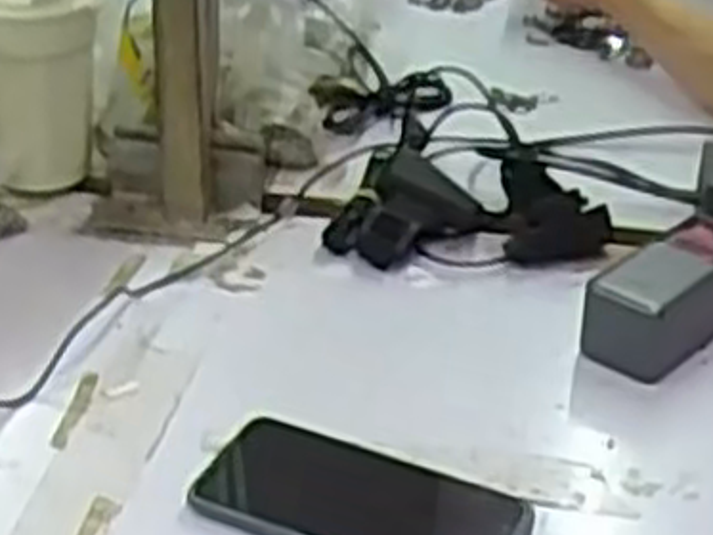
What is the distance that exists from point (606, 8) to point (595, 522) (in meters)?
0.615

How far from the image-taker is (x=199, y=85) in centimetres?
90.1

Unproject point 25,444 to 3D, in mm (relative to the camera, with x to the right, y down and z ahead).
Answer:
(-175, 94, 750)

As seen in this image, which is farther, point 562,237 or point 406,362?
point 562,237

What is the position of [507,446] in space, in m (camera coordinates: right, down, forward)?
(0.080, 0.095, 0.746)

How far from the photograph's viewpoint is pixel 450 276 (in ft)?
2.956

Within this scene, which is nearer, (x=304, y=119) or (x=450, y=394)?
(x=450, y=394)

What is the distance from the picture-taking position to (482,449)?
2.416 ft

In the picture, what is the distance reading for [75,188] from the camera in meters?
1.001

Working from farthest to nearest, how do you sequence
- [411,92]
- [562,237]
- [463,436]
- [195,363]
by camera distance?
[411,92] > [562,237] > [195,363] > [463,436]

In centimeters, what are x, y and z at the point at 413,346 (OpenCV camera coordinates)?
(3.3, 4.6, 80.9)

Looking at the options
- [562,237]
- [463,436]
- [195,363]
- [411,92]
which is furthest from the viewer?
[411,92]

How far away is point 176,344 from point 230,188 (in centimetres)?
17.2

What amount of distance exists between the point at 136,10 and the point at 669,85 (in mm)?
435

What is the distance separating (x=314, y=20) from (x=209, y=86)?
212mm

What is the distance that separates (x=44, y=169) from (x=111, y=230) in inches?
2.66

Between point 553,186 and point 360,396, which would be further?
point 553,186

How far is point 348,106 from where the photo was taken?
1068 millimetres

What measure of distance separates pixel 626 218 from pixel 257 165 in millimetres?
257

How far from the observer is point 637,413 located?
2.582 feet

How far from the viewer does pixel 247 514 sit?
69.1 centimetres

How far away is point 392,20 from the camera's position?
4.387 feet

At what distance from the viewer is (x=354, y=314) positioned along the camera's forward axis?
85.4 cm
